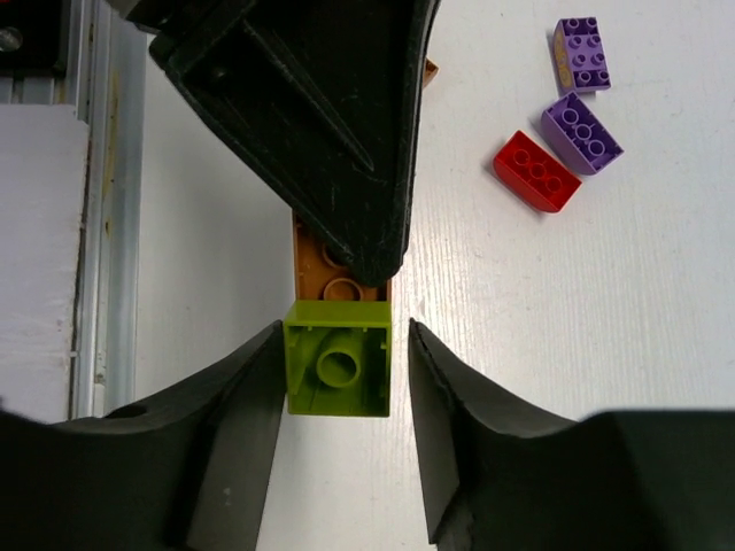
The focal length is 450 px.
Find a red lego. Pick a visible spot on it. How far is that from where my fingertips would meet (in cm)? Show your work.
Where the fingertips would meet: at (348, 332), depth ~ 14.9 cm
Red lego: at (526, 169), depth ~ 34.6 cm
Ahead = object depth - fingertip depth = 34.6 - 14.9 = 19.7 cm
Right of the fingertips ~ 12.9 cm
Down from the fingertips ~ -10.4 cm
Straight-line distance = sqrt(ahead**2 + right**2 + down**2) = sqrt(19.7**2 + 12.9**2 + (-10.4)**2) = 25.7 cm
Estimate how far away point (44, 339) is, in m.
0.31
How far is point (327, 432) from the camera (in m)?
0.32
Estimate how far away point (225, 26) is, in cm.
10.2
